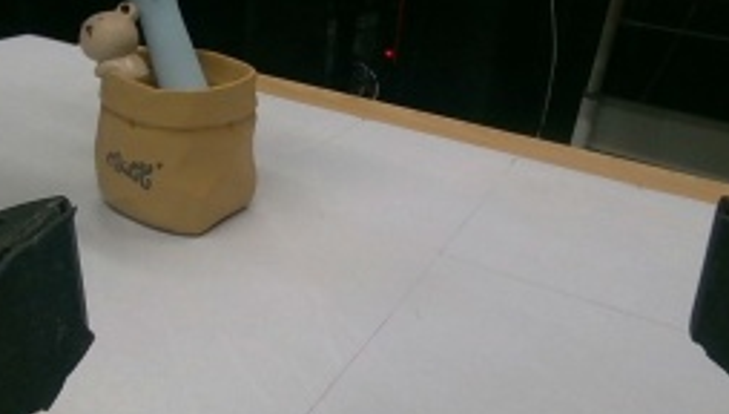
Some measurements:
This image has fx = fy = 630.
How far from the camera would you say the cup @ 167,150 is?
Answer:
approx. 28.8 centimeters
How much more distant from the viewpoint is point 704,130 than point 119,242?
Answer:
approx. 128.1 centimeters
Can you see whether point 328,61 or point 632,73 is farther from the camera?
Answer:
point 328,61
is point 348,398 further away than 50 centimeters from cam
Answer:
no
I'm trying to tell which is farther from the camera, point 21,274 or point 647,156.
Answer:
point 647,156
